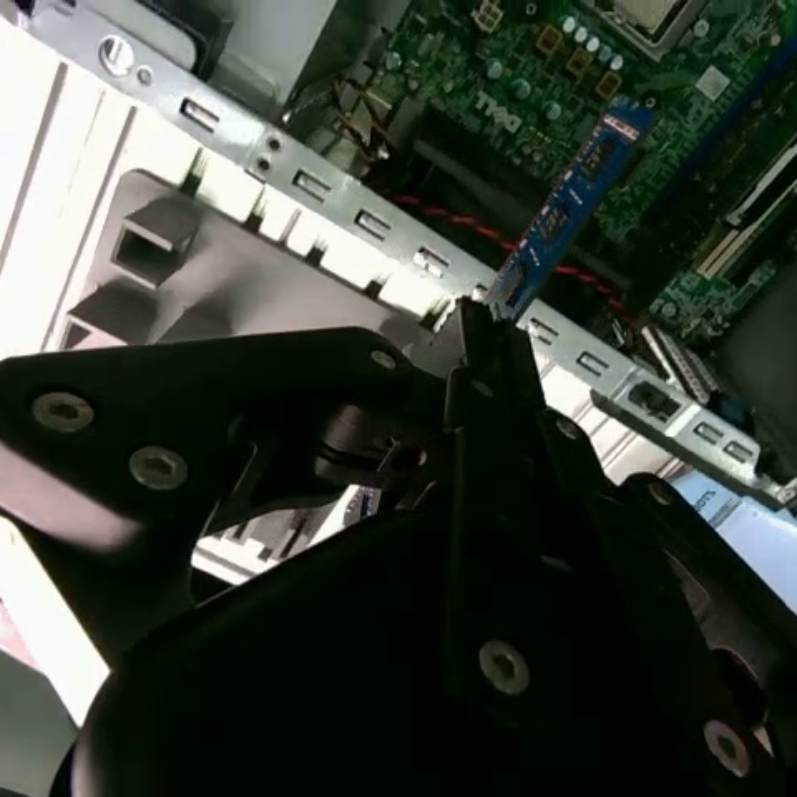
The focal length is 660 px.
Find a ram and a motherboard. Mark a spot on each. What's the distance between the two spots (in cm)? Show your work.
Ram: at (576, 198), depth ≈ 15.1 cm
Motherboard: at (689, 100), depth ≈ 32.8 cm
Difference across the image ≈ 13.9 cm
Depth difference = 32.8 − 15.1 = 17.7 cm
Straight-line distance = √(difference across the image² + depth difference²) = √(13.9² + 17.7²) = 22.5 cm
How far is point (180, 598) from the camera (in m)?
0.074
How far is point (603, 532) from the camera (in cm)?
9.4
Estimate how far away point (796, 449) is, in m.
0.287
